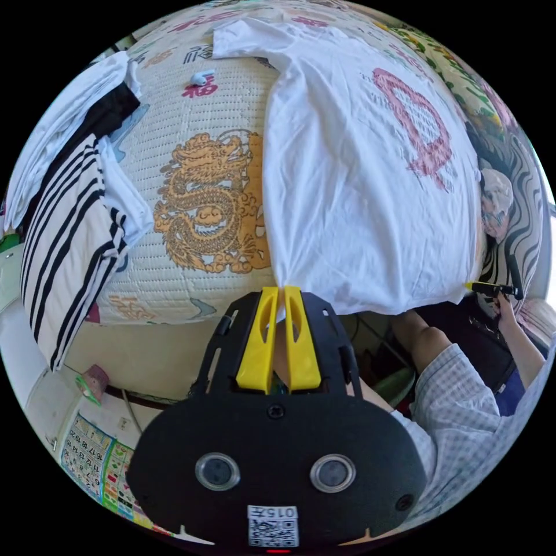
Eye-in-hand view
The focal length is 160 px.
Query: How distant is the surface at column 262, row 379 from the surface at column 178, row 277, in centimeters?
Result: 17.0 centimeters
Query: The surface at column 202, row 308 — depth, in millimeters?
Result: 204 millimeters
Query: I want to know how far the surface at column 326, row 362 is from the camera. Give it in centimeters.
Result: 6.8 centimeters
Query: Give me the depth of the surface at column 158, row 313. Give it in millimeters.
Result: 197 millimeters
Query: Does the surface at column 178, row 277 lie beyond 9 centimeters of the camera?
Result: yes
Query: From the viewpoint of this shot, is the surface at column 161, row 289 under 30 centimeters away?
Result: yes
